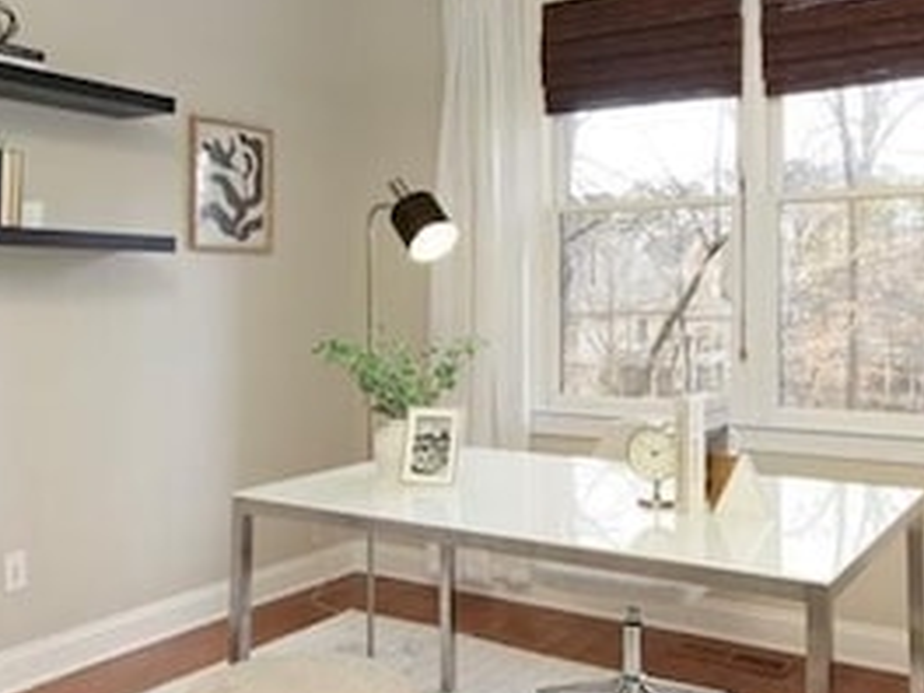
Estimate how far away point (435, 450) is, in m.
2.65
